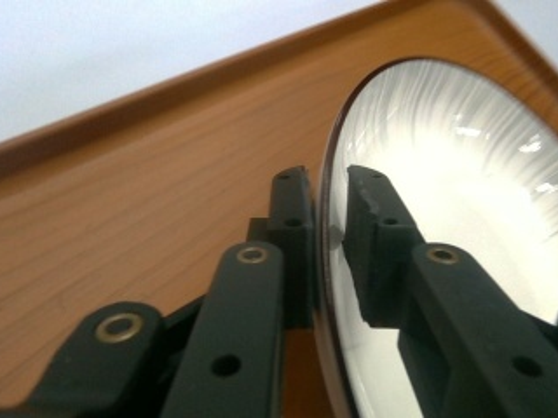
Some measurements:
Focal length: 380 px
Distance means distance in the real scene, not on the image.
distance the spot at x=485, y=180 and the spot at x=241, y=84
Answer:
Approximately 12.5 cm
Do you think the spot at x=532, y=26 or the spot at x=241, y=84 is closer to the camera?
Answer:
The spot at x=241, y=84
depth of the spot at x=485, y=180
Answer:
Approximately 18.0 cm
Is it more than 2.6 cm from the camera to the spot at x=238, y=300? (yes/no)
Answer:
Yes
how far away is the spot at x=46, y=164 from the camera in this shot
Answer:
Approximately 12.0 cm
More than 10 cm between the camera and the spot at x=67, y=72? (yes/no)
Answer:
Yes
